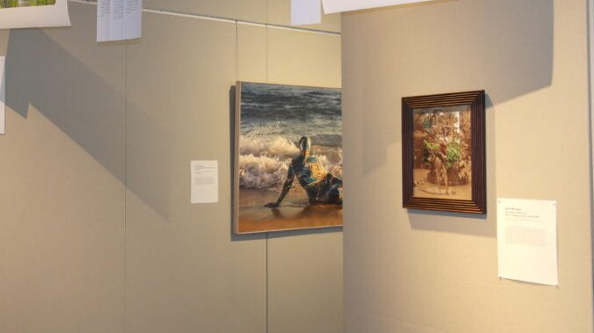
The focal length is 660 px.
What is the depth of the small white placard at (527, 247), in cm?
240.4
